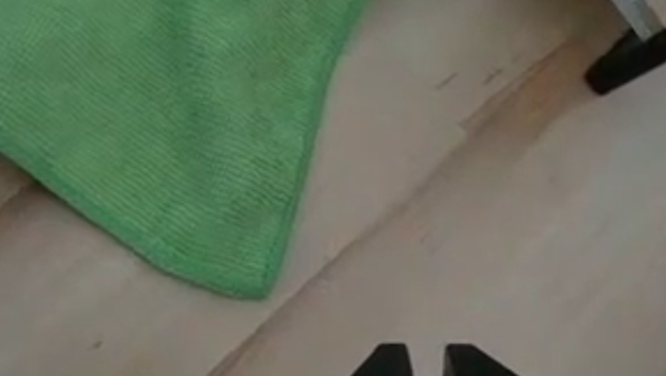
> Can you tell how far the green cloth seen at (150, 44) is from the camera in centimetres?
24.6 cm
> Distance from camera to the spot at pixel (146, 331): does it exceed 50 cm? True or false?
False
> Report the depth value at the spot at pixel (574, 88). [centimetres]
32.2 cm
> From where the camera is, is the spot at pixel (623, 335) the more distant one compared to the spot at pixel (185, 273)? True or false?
True
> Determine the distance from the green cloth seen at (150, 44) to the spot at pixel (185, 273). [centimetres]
7.4 cm
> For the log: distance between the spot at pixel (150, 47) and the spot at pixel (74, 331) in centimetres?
9.3 cm
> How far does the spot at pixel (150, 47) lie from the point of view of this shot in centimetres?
24.6 cm
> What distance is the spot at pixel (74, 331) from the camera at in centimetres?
23.3 cm
